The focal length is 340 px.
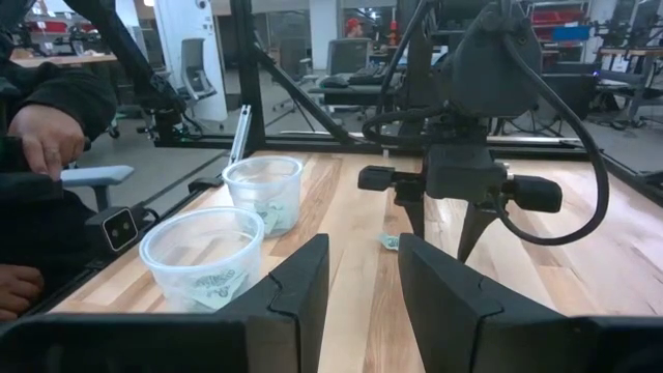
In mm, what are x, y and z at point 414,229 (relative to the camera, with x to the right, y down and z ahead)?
(86, 43, 349)

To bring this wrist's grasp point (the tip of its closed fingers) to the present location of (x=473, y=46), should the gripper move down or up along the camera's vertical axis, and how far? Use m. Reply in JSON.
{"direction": "up", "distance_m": 0.116}

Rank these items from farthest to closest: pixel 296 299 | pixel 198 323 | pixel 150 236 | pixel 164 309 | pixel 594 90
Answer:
pixel 594 90, pixel 164 309, pixel 150 236, pixel 296 299, pixel 198 323

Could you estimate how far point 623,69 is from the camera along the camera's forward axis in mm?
3600

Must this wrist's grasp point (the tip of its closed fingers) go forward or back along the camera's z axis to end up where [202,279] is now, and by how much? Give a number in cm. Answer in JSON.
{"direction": "forward", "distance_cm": 15.4}

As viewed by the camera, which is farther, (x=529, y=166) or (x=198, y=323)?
(x=529, y=166)

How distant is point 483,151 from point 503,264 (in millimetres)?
171

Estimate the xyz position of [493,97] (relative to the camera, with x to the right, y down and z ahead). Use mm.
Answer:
(113, -63, 233)

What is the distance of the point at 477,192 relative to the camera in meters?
0.267

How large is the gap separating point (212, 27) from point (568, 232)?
3938mm

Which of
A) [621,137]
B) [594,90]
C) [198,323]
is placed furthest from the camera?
[594,90]

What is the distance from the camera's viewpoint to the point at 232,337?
3.5 cm

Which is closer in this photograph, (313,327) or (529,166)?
(313,327)

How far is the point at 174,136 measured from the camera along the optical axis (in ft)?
2.845

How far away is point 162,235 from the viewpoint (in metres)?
0.307

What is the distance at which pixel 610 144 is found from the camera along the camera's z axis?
121.38 inches

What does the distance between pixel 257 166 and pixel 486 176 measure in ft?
1.040

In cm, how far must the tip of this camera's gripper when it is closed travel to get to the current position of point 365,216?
39.2

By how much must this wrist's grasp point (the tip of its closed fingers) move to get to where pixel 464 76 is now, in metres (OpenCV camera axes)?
(0.082, -0.096, 0.124)

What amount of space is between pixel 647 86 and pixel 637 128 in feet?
1.499

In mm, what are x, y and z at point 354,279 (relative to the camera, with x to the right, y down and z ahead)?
(25, 100, 369)

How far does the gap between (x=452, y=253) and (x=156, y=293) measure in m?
0.338

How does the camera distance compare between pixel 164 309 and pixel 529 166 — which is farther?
pixel 529 166

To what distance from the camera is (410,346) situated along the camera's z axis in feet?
0.939

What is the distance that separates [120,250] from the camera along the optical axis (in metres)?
0.417

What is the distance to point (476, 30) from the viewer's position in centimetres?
22.9

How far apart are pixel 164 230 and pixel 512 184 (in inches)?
12.75
